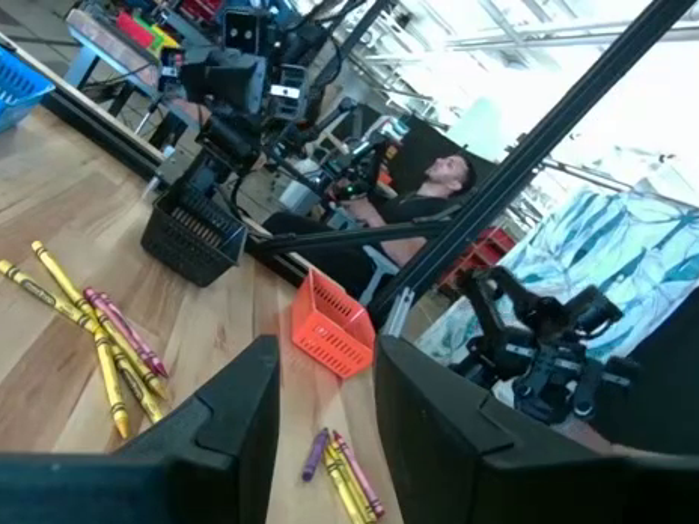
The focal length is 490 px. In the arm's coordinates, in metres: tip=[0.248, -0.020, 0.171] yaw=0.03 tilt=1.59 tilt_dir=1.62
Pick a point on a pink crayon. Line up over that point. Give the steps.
Pink crayon: at (339, 441)
Where the gripper would land: below the picture
Offset right in the picture: about 0.188 m
Offset up in the picture: about 0.308 m
Picture right, in the arm's axes = (cos(yaw), sin(yaw)) = (cos(0.03), sin(0.03)) = (1.000, 0.030)
Picture up, in the arm's axes = (-sin(yaw), cos(yaw)) = (-0.030, 1.000)
Move = offset right * picture right + offset up * picture up = 0.188 * (1.000, 0.030) + 0.308 * (-0.030, 1.000) = (0.179, 0.314) m
New position = tip + move = (0.248, -0.020) + (0.179, 0.314) = (0.427, 0.294) m
Length of the move = sqrt(0.179^2 + 0.314^2) = 0.361 m
Lined up before moving (within 0.02 m)? 0.361 >= 0.02, so no
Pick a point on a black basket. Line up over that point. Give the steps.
Black basket: at (180, 246)
Where the gripper would land: below the picture
Offset right in the picture: about -0.051 m
Offset up in the picture: about 0.416 m
Picture right, in the arm's axes = (cos(yaw), sin(yaw)) = (cos(0.03), sin(0.03)) = (1.000, 0.030)
Picture up, in the arm's axes = (-sin(yaw), cos(yaw)) = (-0.030, 1.000)
Move = offset right * picture right + offset up * picture up = -0.051 * (1.000, 0.030) + 0.416 * (-0.030, 1.000) = (-0.063, 0.414) m
New position = tip + move = (0.248, -0.020) + (-0.063, 0.414) = (0.185, 0.394) m
Length of the move = sqrt((-0.063)^2 + 0.414^2) = 0.419 m
Lined up before moving (within 0.02 m)? 0.419 >= 0.02, so no
